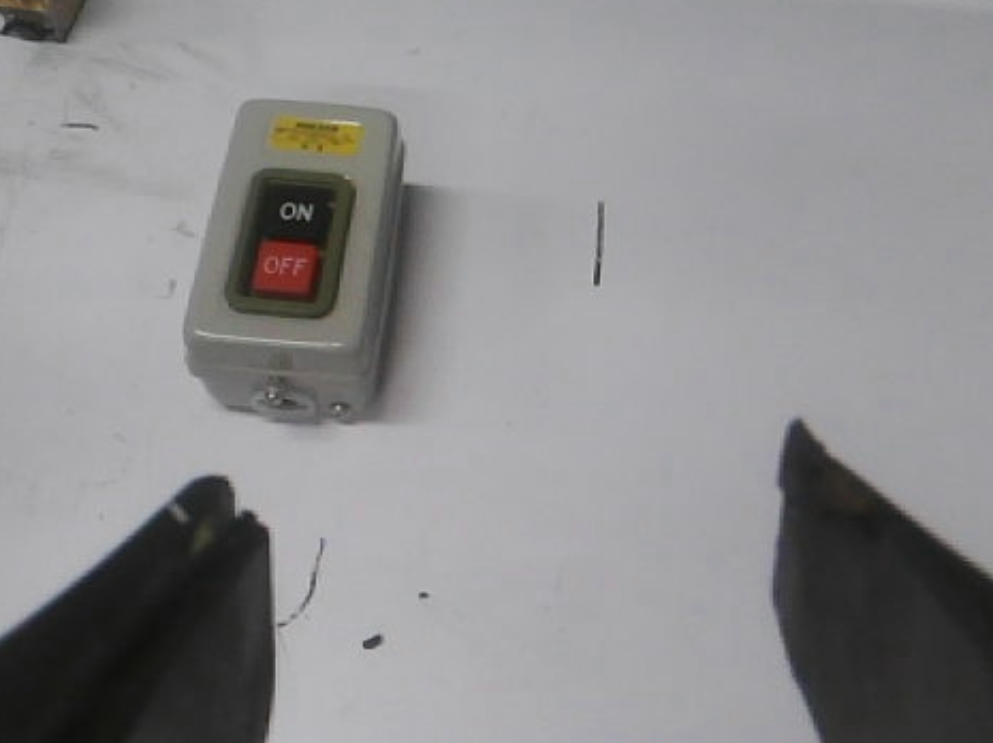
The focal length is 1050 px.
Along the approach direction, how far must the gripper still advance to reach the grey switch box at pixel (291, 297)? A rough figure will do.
19 cm.
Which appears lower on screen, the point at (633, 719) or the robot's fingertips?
The point at (633, 719).
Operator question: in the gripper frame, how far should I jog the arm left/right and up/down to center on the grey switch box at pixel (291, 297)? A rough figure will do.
Left by 7 cm and down by 5 cm.
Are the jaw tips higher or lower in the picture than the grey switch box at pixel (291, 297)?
Lower.
